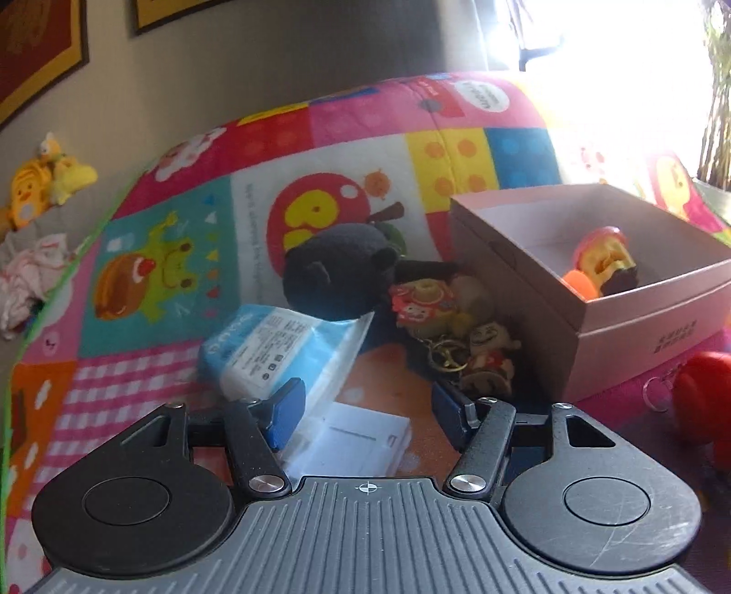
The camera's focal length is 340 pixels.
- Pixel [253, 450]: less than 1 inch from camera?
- No.
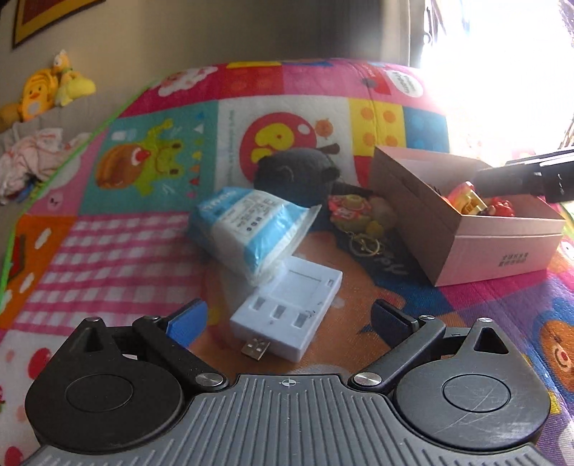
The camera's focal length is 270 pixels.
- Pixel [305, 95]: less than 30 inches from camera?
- Yes.
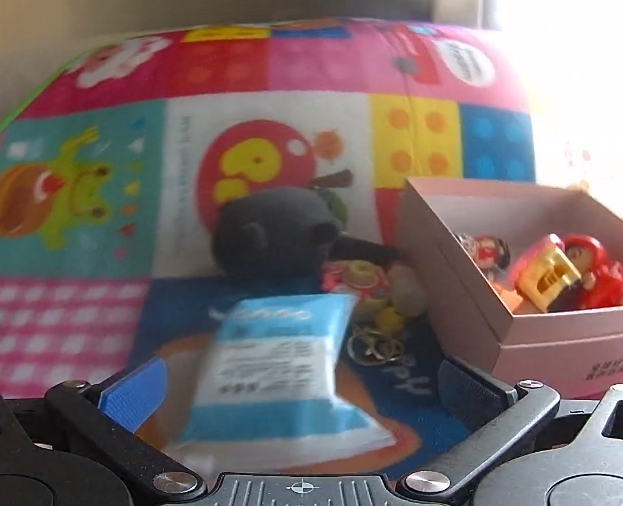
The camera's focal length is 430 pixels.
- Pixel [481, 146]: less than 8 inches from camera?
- No.
